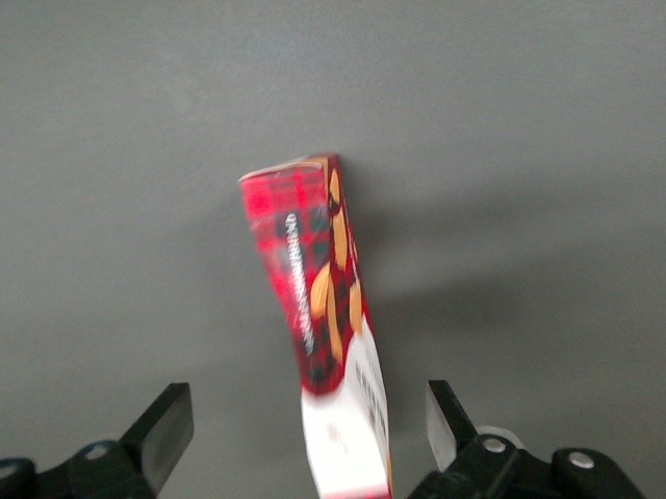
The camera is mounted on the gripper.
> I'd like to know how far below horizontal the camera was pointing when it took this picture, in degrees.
77
